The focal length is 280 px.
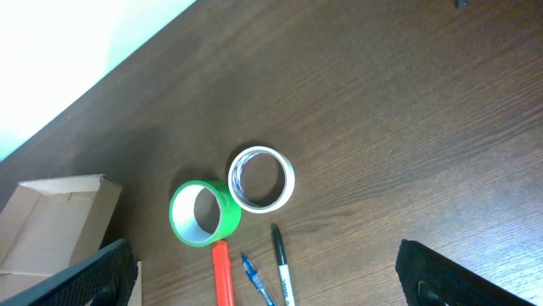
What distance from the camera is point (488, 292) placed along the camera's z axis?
2.37 inches

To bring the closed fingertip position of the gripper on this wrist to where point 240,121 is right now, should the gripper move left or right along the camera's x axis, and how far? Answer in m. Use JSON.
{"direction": "left", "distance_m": 0.043}

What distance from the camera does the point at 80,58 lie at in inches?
18.39

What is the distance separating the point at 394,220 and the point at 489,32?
246mm

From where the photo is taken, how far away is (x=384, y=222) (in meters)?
0.337

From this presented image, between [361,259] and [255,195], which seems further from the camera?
[255,195]

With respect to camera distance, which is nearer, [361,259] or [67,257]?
[361,259]

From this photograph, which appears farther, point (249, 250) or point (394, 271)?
point (249, 250)

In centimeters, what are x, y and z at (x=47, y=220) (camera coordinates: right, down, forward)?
(-37.4, 11.5, 45.9)

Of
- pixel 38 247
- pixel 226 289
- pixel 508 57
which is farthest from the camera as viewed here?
pixel 38 247

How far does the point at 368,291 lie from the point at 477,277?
312 mm

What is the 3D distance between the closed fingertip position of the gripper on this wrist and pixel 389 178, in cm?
28.7

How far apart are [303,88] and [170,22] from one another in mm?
278

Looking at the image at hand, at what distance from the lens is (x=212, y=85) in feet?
1.448

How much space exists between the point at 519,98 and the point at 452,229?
0.163 metres

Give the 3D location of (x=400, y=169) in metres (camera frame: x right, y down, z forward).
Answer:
(0.161, 0.022, 0.337)

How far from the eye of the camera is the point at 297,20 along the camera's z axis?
0.402 m

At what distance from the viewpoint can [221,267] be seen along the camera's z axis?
0.397 meters

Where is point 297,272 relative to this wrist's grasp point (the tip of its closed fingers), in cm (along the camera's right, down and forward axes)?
(3.8, 12.6, 27.3)

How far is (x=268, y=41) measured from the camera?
1.360ft

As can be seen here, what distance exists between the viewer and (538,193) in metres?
0.289

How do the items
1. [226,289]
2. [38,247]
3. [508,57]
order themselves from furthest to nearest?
[38,247] > [226,289] > [508,57]

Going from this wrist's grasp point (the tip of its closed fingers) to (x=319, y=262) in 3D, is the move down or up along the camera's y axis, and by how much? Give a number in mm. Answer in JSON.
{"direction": "down", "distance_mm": 109}

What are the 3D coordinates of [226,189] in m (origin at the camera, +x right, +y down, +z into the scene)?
(-0.061, 0.054, 0.400)

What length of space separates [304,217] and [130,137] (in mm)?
339

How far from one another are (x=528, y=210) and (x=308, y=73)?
0.296 metres

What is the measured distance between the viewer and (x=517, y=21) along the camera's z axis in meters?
0.310
